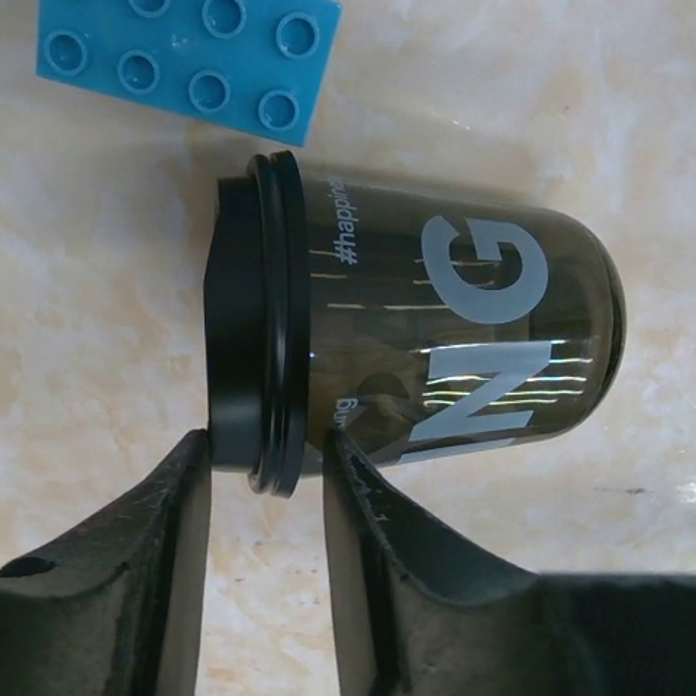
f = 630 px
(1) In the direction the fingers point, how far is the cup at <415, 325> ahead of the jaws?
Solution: 1.3 centimetres
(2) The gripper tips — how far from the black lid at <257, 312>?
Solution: 3.4 centimetres
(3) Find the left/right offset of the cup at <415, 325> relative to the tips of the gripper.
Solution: Right 3.2 centimetres
